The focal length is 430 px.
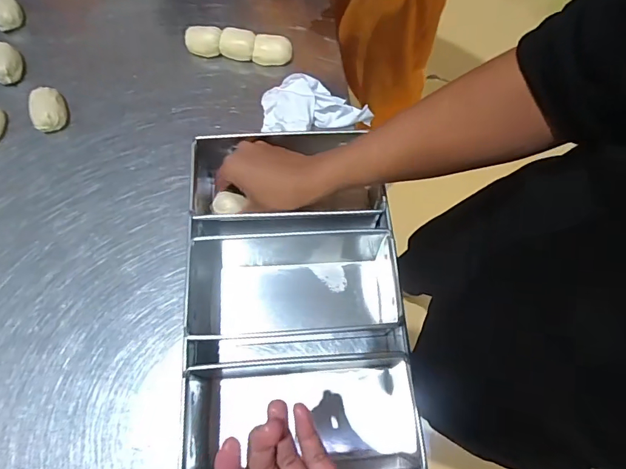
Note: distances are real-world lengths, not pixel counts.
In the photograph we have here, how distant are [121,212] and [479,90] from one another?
0.442 metres

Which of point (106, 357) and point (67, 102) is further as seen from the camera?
point (67, 102)

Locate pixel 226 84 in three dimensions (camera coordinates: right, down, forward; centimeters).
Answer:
(-12.6, -21.9, 62.1)

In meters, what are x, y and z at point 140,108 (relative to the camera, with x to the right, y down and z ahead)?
(-0.246, -0.179, 0.606)

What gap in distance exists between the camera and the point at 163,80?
625mm

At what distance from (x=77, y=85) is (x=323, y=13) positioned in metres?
0.391

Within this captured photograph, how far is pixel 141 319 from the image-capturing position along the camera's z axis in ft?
1.654

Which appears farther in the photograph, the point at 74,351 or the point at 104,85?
the point at 104,85

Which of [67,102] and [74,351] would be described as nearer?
[74,351]

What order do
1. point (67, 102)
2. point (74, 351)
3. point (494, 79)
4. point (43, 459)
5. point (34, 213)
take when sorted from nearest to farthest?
point (494, 79) < point (43, 459) < point (74, 351) < point (34, 213) < point (67, 102)

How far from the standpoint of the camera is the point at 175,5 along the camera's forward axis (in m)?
0.682

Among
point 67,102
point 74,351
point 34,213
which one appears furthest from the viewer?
point 67,102

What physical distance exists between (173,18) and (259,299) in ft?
1.560

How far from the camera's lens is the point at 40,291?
513 millimetres

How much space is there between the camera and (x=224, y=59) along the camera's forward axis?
0.637 m

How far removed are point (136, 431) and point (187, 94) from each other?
44.5cm

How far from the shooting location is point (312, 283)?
0.511 meters

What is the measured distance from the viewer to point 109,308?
51.1 cm

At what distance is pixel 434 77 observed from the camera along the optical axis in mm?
1678

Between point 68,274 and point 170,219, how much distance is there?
139 millimetres

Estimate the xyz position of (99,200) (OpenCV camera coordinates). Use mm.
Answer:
(-278, -44, 555)

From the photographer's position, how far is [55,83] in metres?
0.623

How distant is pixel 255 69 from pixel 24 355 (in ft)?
1.587
